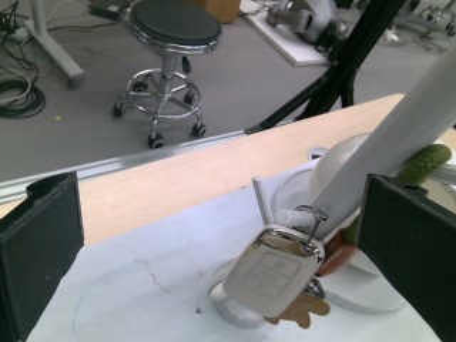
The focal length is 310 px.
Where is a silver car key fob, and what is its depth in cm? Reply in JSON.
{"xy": [272, 270], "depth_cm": 17.9}
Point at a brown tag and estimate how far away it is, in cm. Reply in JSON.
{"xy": [307, 304], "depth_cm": 21.7}
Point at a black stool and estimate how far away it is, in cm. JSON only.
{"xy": [174, 24], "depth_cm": 101.4}
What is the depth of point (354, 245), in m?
0.16
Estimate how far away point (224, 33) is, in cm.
210.3
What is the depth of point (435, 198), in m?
0.30
